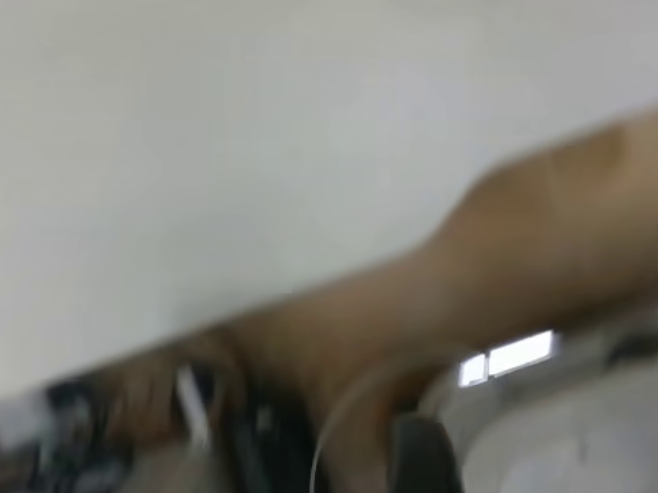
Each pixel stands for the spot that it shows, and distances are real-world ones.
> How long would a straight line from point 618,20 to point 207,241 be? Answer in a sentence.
Measured in 3D, the distance from point 618,20 to point 207,241 is 23.7 centimetres.
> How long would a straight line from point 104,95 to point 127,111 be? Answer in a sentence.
Measured in 3D, the distance from point 104,95 to point 127,111 is 1.4 centimetres.
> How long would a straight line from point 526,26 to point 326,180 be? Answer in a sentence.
Measured in 3D, the distance from point 526,26 to point 326,180 is 12.8 centimetres.
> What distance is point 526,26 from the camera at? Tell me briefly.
Along the camera's viewing axis, point 526,26 is 43.2 centimetres out.
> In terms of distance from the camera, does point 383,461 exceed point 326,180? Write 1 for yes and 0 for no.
1
